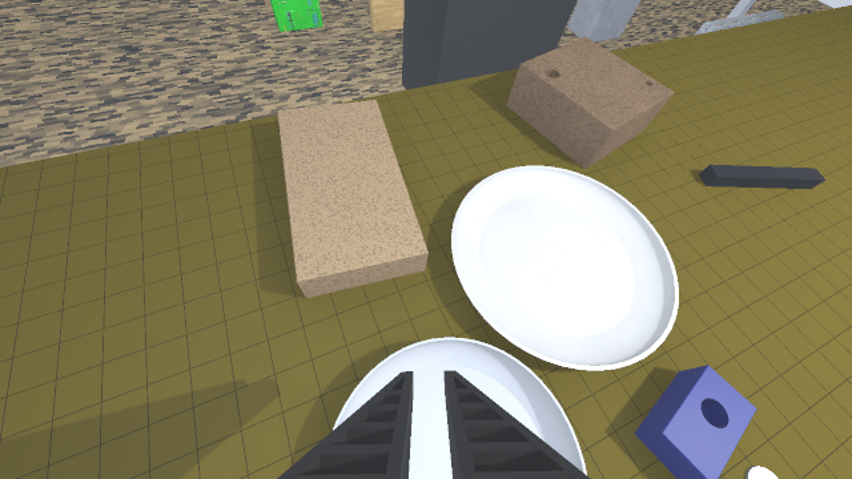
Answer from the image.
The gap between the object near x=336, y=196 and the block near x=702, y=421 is 19 cm.
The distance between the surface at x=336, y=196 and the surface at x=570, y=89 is 26 cm.
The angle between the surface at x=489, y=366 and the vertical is 57°.
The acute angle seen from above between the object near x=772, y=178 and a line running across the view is 3°.
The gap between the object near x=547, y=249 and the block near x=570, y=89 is 3 cm.
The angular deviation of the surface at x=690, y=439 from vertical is 90°.
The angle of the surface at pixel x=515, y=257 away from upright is 90°.
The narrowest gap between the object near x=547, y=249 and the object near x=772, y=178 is 12 cm.
